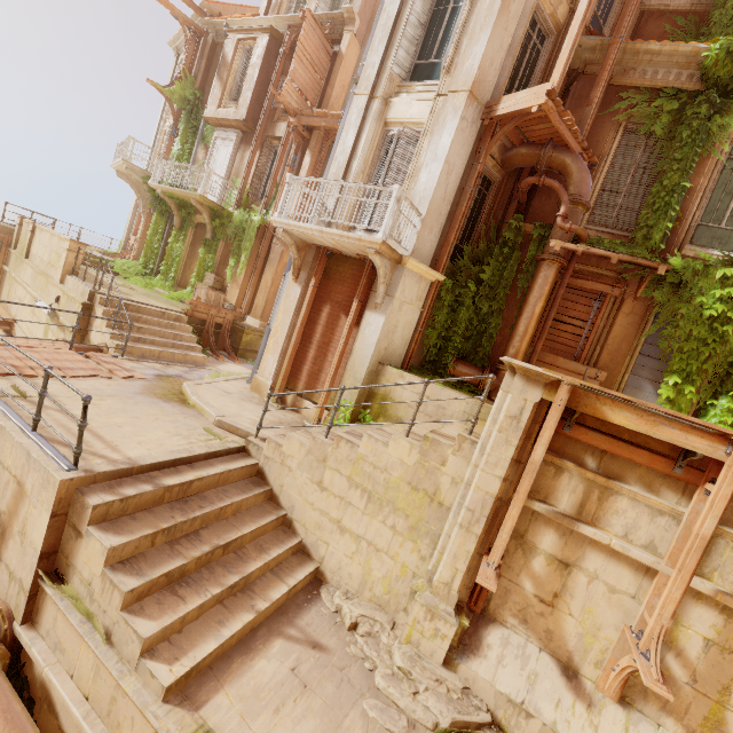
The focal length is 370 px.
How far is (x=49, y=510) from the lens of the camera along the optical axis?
14.6 ft

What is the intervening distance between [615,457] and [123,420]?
7652 mm

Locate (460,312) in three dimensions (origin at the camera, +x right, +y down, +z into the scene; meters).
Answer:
(2.44, -1.40, 9.45)

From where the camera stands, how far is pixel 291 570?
5953mm

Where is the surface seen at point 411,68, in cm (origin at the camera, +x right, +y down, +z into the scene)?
(117, -770, 946)

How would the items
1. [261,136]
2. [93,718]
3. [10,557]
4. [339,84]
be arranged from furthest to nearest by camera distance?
1. [261,136]
2. [339,84]
3. [10,557]
4. [93,718]

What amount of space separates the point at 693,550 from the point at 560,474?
1.45m

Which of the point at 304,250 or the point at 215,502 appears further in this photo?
the point at 304,250

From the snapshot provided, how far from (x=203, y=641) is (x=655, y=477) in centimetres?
583

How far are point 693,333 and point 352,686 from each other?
31.1 feet

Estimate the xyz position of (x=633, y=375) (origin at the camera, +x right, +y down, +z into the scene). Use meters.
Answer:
(6.61, 0.21, 9.05)

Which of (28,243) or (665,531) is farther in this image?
(28,243)

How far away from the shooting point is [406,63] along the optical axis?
933cm

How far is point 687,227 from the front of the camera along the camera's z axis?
28.5 feet

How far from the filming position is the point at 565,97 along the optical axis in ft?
33.7

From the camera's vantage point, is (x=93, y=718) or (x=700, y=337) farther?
(x=700, y=337)

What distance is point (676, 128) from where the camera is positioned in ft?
28.7

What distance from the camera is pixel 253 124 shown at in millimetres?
16438

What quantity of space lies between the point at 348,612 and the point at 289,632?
0.95 metres

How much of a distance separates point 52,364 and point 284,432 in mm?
4937

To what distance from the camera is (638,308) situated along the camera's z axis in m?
8.84

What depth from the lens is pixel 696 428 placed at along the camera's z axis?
407cm

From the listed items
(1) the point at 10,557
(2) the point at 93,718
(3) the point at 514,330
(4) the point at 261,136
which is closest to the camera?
(2) the point at 93,718
